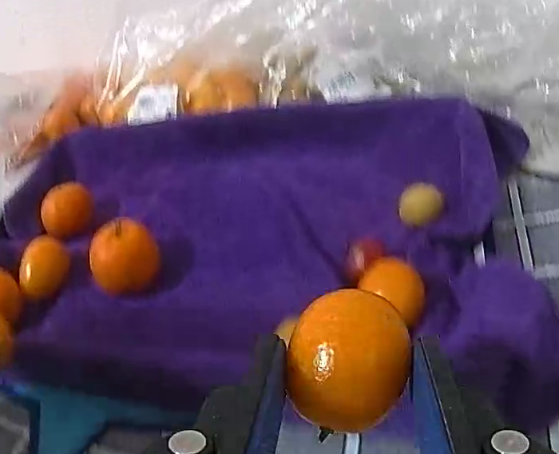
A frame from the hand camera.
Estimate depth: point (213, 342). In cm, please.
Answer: About 24.2cm.
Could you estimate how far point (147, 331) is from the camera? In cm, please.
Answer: It's 25.7cm away.
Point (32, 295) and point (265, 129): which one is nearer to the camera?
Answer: Point (32, 295) is closer.
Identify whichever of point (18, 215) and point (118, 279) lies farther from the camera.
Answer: Point (18, 215) is more distant.
